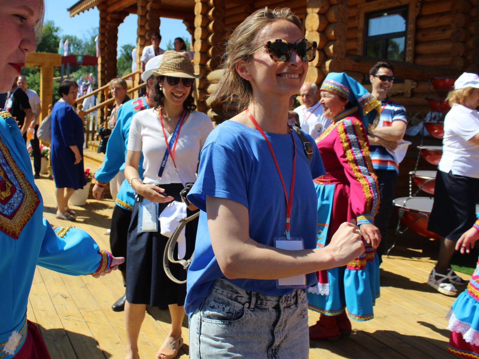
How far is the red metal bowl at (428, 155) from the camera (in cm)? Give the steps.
Edge pixels: (417, 147), (442, 147)
Real size ≈ 31.2 cm
Size in pixels = 442 − 417 = 25 px
Focal length ≈ 430 px
Distance = focal length × real size ÷ size in pixels = 430 × 31.2 ÷ 25 = 536.6 cm
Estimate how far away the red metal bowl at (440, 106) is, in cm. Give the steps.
Edge pixels: (426, 98), (450, 108)
Real size ≈ 37.3 cm
Size in pixels = √((450 − 426)² + (108 − 98)²) = 26 px
Distance = focal length × real size ÷ size in pixels = 430 × 37.3 ÷ 26 = 616.9 cm
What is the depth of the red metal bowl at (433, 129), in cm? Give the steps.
Edge pixels: (423, 124), (443, 124)
Real size ≈ 26.7 cm
Size in pixels = 443 − 423 = 20 px
Distance = focal length × real size ÷ size in pixels = 430 × 26.7 ÷ 20 = 574.0 cm
